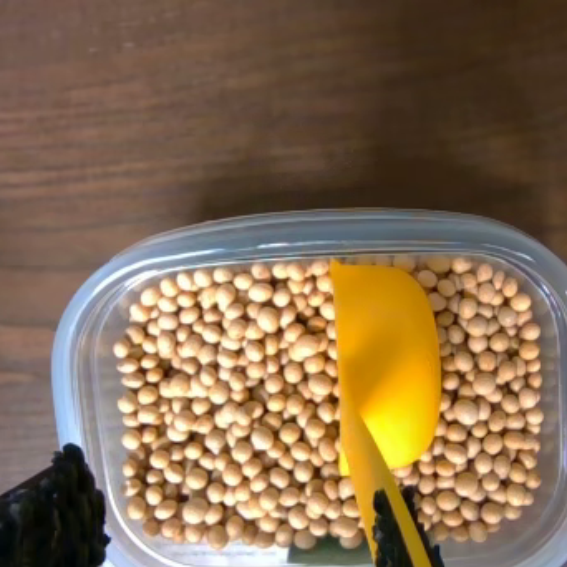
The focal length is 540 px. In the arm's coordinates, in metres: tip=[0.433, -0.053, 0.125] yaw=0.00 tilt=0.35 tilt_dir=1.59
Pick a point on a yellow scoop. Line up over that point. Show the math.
Yellow scoop: pixel (385, 322)
Where the gripper would land: (351, 418)
Gap right in the image: about 0.009 m
Gap up in the image: about 0.024 m
Image right, in the arm's axes = (cos(yaw), sin(yaw)) = (cos(0.00), sin(0.00)) = (1.000, 0.000)
Image up, in the arm's axes = (-sin(yaw), cos(yaw)) = (0.000, 1.000)
Move = gap right * image right + gap up * image up = 0.009 * (1.000, 0.000) + 0.024 * (0.000, 1.000) = (0.009, 0.024) m
Goal = tip + move = (0.433, -0.053) + (0.009, 0.024) = (0.442, -0.029) m
Length of the move = sqrt(0.009^2 + 0.024^2) = 0.026 m
Lined up before the move (within 0.02 m)? 0.026 >= 0.02, so no
